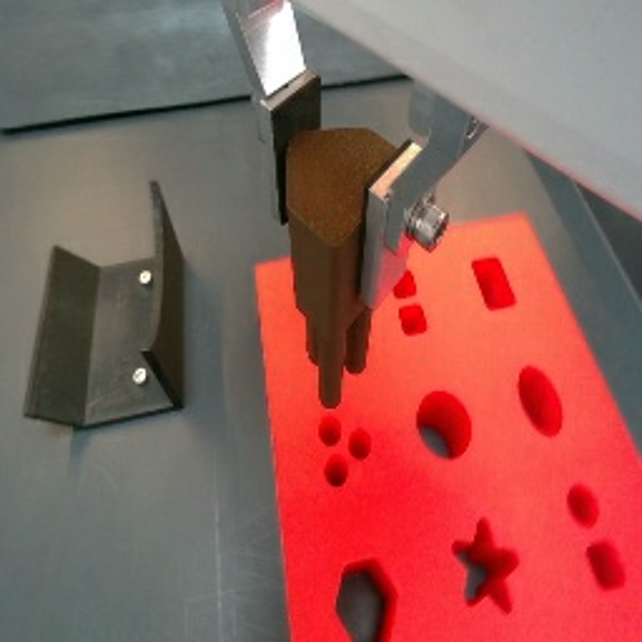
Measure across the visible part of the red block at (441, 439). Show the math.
True size ≈ 22.9 cm
Endpoints: (273, 456), (623, 422)
Size in the image = √((623 - 273)² + (456 - 422)²) = 352 px
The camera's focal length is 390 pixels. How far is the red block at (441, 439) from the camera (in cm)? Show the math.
Distance = focal length · true size / size in the image = 390 · 22.9 / 352 = 25.4 cm
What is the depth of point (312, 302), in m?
0.15
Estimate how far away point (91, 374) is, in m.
0.32
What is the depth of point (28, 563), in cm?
26.8
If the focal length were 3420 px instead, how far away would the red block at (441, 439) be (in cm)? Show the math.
Distance = focal length · true size / size in the image = 3420 · 22.9 / 352 = 222.5 cm
